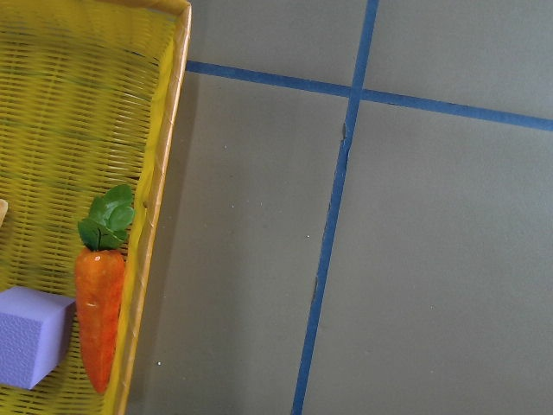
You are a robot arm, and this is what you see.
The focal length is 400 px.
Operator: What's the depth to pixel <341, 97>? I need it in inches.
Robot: Estimated at 14.6 inches.
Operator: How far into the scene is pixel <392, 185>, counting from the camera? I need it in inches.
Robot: It's roughly 14.7 inches from the lens.
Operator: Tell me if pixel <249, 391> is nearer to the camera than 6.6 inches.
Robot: no
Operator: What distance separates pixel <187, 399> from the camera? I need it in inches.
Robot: Estimated at 15.5 inches.
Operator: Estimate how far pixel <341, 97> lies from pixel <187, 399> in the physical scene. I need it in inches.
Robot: Just about 12.9 inches.
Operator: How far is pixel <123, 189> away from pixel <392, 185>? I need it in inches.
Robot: They're about 9.8 inches apart.
